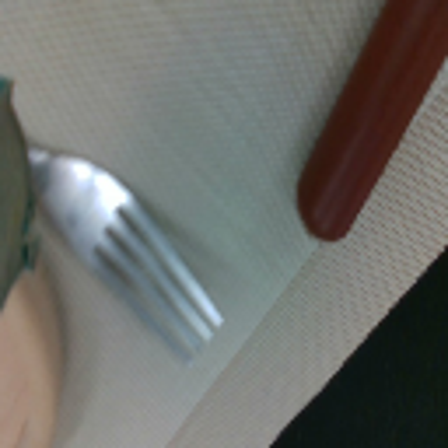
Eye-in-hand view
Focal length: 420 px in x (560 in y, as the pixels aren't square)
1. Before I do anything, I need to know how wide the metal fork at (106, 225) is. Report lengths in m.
around 0.025 meters
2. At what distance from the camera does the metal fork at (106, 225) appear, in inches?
around 5.3 inches
